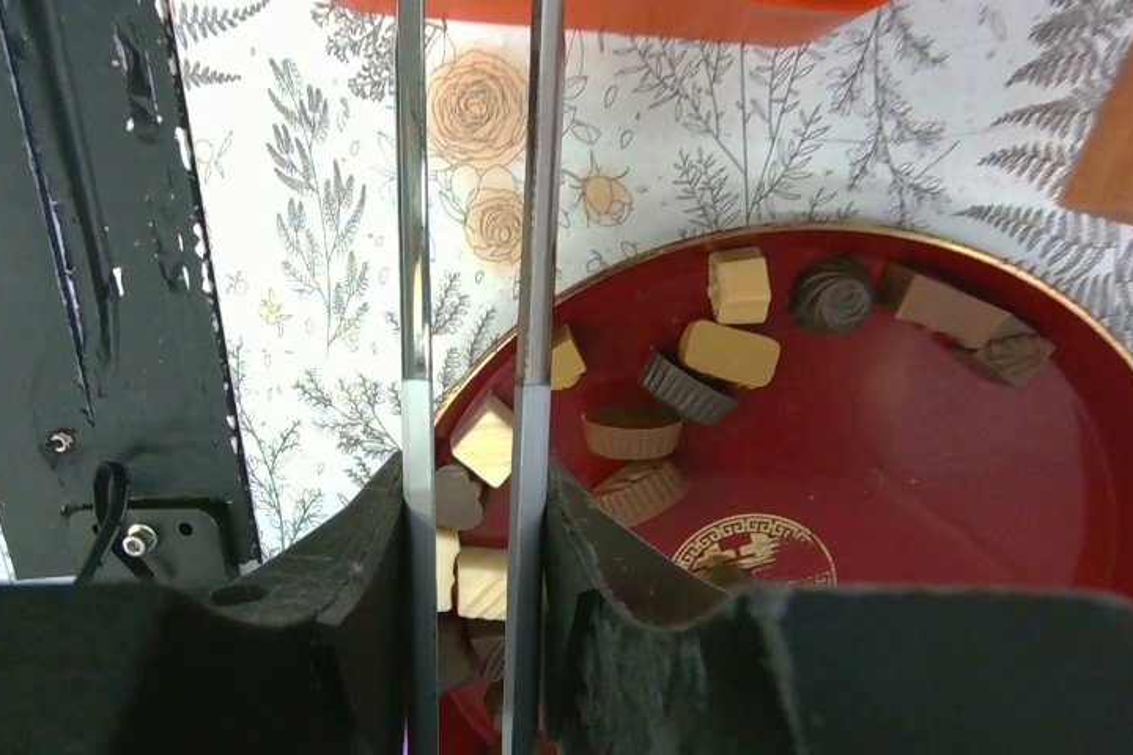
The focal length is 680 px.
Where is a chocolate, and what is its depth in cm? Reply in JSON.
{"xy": [833, 294], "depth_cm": 23.0}
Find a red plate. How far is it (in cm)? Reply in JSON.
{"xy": [888, 471], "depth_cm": 26.3}
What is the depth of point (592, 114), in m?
0.239
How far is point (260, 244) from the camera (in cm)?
26.3
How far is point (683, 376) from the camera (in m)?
0.236
